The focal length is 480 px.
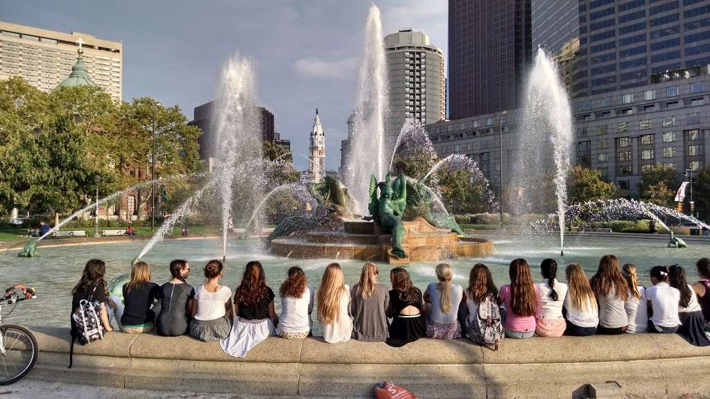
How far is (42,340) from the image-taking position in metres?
5.58

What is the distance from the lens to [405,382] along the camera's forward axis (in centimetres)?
504

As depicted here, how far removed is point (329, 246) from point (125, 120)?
4253 centimetres

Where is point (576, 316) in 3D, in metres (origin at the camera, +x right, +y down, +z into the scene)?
(2.57, 1.36, 5.53)

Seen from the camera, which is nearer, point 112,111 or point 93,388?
point 93,388

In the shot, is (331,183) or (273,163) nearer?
(331,183)

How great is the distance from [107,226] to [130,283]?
4393 cm

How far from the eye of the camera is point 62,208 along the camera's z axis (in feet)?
123

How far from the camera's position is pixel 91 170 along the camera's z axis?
128 feet

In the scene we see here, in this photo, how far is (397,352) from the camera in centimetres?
513

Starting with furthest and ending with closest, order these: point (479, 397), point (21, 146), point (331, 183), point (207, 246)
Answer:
point (21, 146)
point (207, 246)
point (331, 183)
point (479, 397)

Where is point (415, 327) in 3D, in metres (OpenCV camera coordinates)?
(0.70, 1.48, 5.50)

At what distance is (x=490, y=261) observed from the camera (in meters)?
17.8

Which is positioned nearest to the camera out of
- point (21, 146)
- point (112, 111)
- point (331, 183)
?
point (331, 183)

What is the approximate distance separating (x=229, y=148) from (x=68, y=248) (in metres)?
20.0

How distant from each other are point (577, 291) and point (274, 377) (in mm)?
3589

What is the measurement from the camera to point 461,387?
16.4 feet

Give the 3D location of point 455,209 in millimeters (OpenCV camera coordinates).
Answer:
(14339, 1439, 68062)

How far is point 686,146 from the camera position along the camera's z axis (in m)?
79.4

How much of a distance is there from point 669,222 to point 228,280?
56.5 m

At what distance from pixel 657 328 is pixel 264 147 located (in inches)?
2740

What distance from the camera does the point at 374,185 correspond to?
20.5 meters
